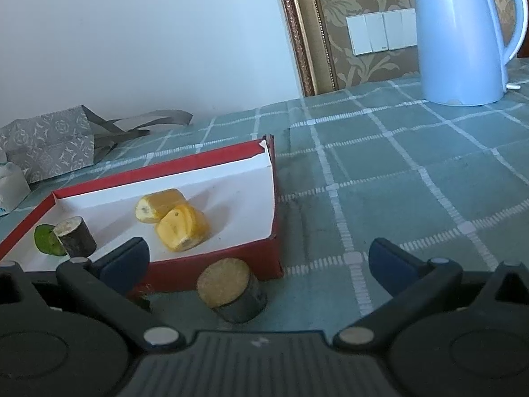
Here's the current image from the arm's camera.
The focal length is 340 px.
(1) Which one, the yellow chunk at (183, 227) or the blue kettle, is not the leftmost of the two?
Solution: the blue kettle
(2) Sweeping your eyes left to right across the picture, which one do you see second, the yellow chunk or the blue kettle?
Solution: the blue kettle
(3) By the rule that equal-sized things look smaller with distance, which of two equal-sized objects at these positions would seem smallest, the blue kettle or the yellow chunk?
Solution: the blue kettle
(4) Which wording, farther from or closer to, turns 'the yellow chunk is ___ the lens than the blue kettle' into an incorrect statement?
Solution: farther from
